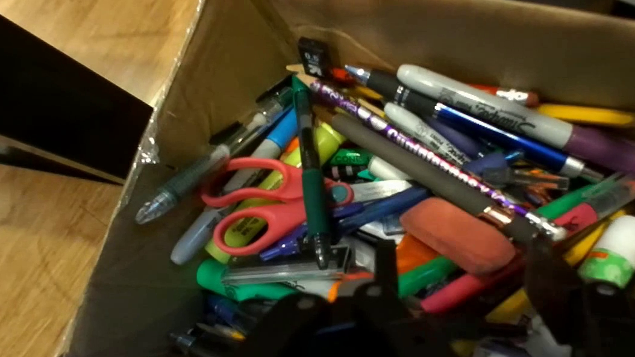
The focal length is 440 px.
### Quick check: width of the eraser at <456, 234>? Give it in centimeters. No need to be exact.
About 2 cm.

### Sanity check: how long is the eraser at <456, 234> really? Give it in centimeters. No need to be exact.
About 5 cm.

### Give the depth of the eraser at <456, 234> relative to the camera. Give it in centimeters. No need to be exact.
About 20 cm.

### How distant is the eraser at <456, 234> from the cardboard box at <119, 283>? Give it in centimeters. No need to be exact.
About 16 cm.

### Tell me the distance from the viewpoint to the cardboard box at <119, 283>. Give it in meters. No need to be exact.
About 0.21 m.

